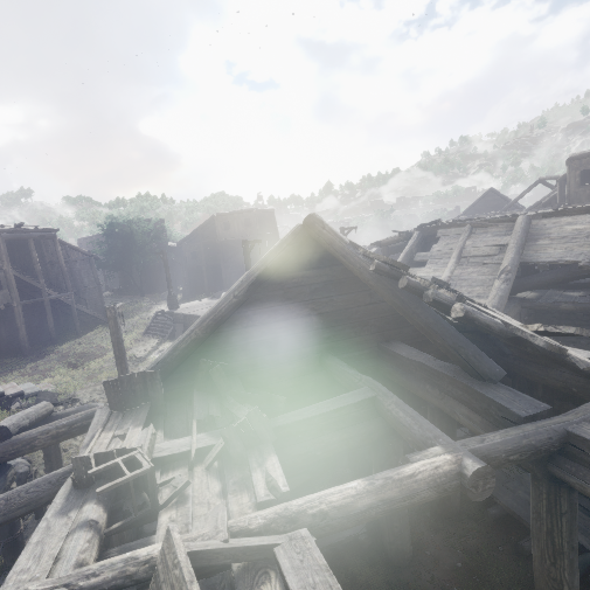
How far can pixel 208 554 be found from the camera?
329cm

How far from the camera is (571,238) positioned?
14.0 meters

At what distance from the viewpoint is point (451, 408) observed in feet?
22.4

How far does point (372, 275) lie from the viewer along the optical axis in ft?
24.2

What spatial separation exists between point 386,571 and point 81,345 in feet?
89.5

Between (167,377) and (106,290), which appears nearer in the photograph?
(167,377)

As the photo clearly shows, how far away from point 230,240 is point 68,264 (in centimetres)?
1646

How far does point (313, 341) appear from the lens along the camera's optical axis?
345 inches

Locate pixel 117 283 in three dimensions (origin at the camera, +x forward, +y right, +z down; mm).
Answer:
(71023, -34598, -2265)

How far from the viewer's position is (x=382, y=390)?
644 cm

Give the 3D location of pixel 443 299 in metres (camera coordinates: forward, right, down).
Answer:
(5.72, 2.21, 0.07)

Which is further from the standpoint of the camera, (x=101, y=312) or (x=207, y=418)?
(x=101, y=312)

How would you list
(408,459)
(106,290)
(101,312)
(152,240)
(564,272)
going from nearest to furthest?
(408,459) → (564,272) → (101,312) → (152,240) → (106,290)

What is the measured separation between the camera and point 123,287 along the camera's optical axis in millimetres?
54099

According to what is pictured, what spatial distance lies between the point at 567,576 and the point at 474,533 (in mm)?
2267

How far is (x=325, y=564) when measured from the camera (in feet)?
10.9

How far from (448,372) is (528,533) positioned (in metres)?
3.70

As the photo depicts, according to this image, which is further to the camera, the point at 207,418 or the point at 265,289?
the point at 265,289

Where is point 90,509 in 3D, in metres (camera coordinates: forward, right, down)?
(4.27, -2.38, 2.50)

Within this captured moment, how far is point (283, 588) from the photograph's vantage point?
3.25 metres

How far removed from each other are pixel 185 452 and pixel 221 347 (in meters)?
2.92

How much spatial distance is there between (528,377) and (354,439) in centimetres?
466

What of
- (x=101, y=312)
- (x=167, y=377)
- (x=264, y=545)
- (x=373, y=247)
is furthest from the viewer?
(x=373, y=247)
